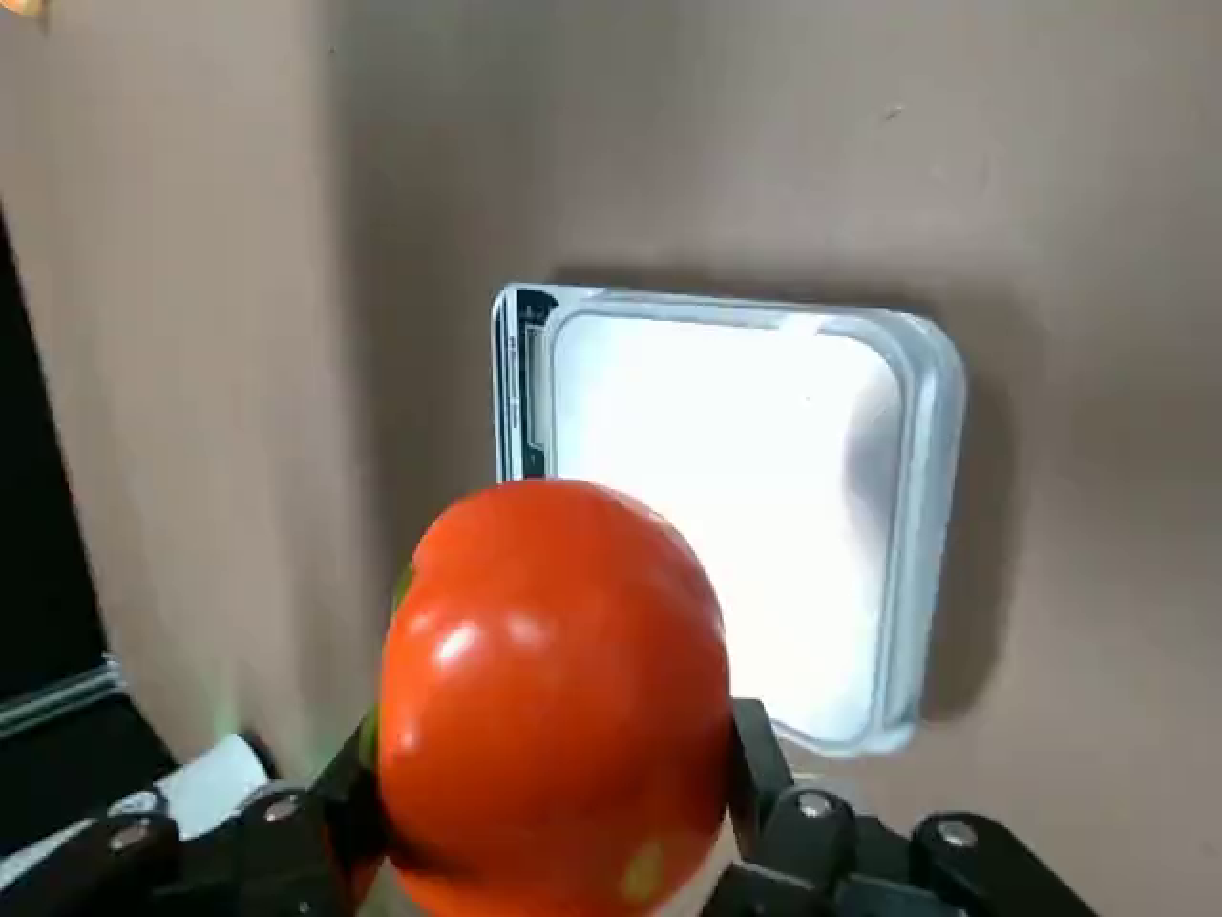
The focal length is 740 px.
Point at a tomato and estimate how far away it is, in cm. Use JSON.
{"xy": [554, 715], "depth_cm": 11.4}
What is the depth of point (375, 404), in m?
0.451
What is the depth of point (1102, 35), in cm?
18.0
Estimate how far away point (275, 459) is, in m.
0.569
